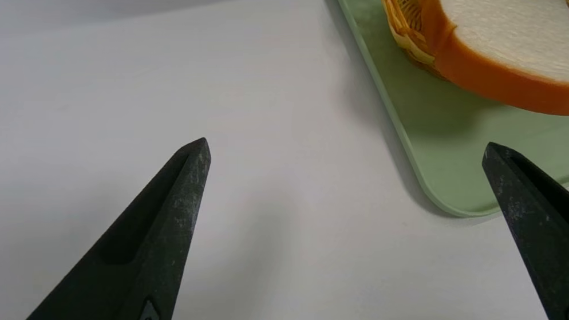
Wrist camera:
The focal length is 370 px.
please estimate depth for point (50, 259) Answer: 8.7 inches.
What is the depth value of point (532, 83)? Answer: I'd say 6.8 inches.
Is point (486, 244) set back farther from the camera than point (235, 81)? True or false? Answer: False
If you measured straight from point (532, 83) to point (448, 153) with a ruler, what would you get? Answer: Just about 3.4 inches.
